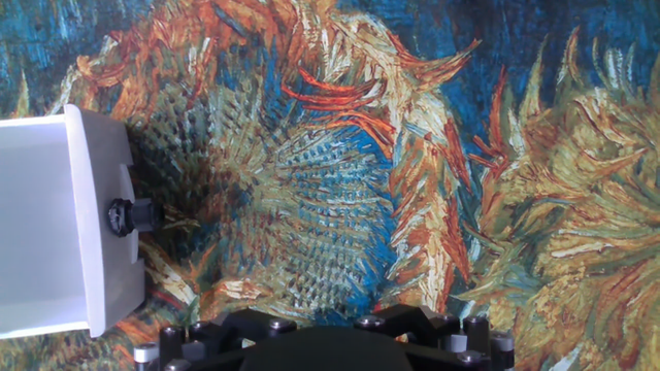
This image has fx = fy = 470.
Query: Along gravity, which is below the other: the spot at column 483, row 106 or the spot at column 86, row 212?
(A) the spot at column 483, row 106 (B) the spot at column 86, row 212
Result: A
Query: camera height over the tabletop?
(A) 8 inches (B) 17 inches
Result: B
